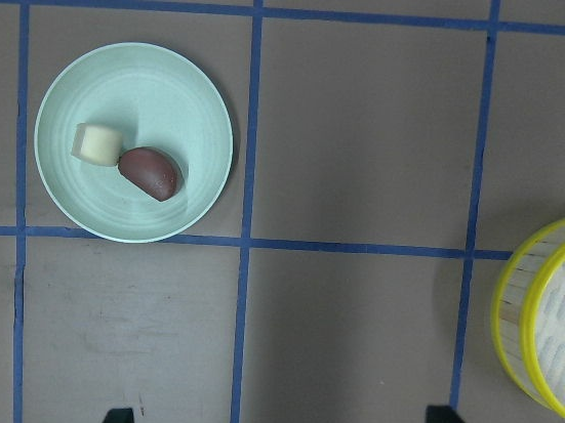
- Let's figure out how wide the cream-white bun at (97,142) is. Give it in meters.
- Best guess: 0.044 m.
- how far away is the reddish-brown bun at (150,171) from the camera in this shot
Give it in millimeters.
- 464 mm from the camera.
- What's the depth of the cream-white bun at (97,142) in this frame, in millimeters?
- It's 446 mm away.
